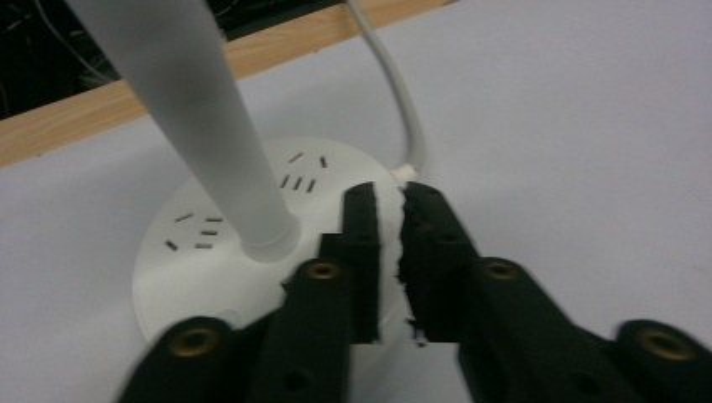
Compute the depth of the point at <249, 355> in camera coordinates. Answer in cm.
6 cm
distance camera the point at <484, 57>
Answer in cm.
25 cm
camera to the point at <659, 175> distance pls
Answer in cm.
18 cm
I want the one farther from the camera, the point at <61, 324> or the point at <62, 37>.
the point at <62, 37>
